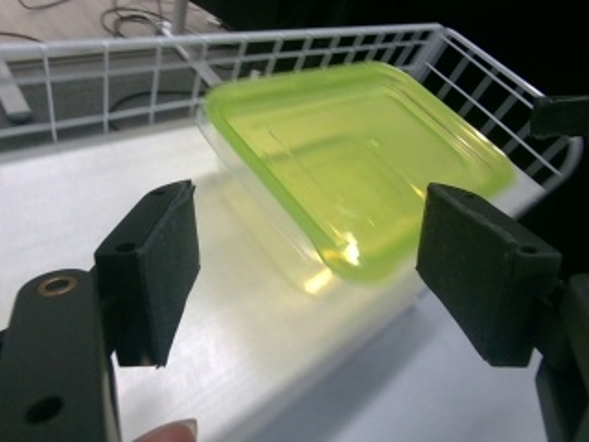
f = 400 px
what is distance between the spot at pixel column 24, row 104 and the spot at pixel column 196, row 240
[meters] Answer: 1.49 m
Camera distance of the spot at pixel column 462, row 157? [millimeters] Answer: 231 mm
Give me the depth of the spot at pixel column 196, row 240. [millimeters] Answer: 113 mm
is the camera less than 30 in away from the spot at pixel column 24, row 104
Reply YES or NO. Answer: NO
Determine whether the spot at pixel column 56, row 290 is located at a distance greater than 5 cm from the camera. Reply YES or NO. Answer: YES
